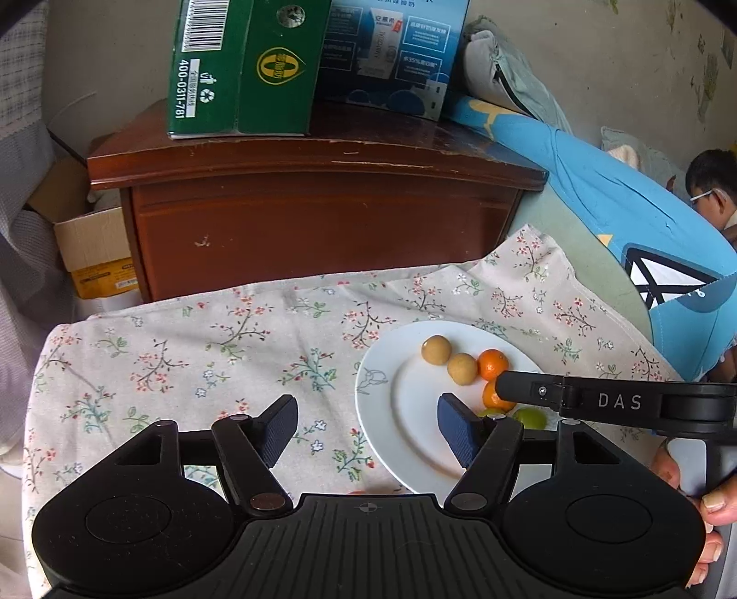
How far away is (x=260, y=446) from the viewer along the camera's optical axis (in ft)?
0.318

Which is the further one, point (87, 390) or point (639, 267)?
point (639, 267)

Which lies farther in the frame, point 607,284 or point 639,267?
point 607,284

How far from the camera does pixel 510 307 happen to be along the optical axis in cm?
41.9

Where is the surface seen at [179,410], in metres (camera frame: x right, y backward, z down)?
(-0.152, -0.237, 0.073)

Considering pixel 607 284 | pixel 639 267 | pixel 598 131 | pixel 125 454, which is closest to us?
pixel 125 454

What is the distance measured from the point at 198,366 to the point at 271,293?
10.7 cm

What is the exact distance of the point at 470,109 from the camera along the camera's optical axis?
476 mm

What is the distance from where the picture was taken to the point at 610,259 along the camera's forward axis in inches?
12.35

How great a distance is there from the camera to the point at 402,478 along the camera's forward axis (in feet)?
0.703

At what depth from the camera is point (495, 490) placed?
62 millimetres

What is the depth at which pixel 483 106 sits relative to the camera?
458 mm

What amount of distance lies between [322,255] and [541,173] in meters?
0.291

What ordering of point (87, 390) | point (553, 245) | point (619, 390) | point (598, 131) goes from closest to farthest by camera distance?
point (619, 390), point (87, 390), point (553, 245), point (598, 131)

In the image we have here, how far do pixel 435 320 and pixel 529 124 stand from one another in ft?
1.041

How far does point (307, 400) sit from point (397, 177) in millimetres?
223

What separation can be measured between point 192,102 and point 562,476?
0.961 ft

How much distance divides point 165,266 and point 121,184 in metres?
0.098

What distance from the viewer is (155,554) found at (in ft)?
0.123

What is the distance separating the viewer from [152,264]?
0.275 metres

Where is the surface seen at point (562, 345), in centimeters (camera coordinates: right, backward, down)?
(23.8, -37.6, 3.4)

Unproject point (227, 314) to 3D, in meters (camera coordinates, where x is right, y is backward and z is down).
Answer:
(-0.138, -0.314, -0.004)

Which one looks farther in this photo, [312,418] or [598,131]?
[598,131]
